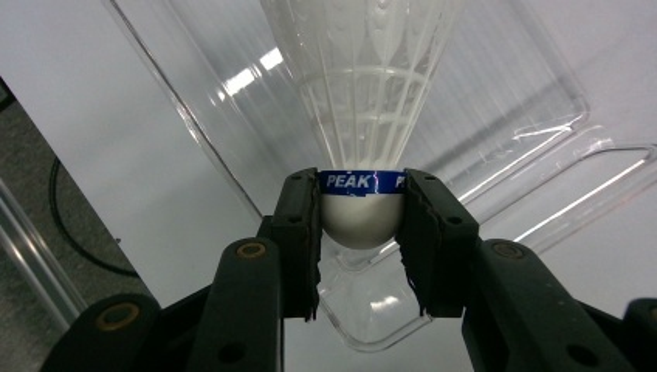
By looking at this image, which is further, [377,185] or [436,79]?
[436,79]

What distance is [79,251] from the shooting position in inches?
30.71

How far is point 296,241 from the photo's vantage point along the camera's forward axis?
0.08 meters

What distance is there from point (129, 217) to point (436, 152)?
166 mm

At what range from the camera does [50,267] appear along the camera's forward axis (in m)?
0.77

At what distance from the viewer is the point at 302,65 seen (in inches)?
3.38

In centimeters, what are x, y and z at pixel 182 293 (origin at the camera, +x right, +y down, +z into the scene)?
(-7.9, 5.8, 18.1)

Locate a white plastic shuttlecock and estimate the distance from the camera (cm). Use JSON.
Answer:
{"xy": [364, 117], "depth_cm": 8.7}

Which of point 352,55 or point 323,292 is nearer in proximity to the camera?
point 352,55

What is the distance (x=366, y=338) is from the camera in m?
0.18

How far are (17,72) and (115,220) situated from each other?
9.2cm

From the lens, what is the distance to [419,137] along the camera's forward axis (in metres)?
0.17

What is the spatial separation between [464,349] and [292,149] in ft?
0.47

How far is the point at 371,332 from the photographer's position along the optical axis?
0.594 ft

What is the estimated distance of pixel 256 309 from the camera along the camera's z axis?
5.6 centimetres

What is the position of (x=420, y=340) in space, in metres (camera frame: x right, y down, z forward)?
(0.050, 0.083, 0.181)

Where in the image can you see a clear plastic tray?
[544,155]

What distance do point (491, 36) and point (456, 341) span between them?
0.16 meters

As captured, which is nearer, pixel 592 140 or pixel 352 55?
pixel 352 55
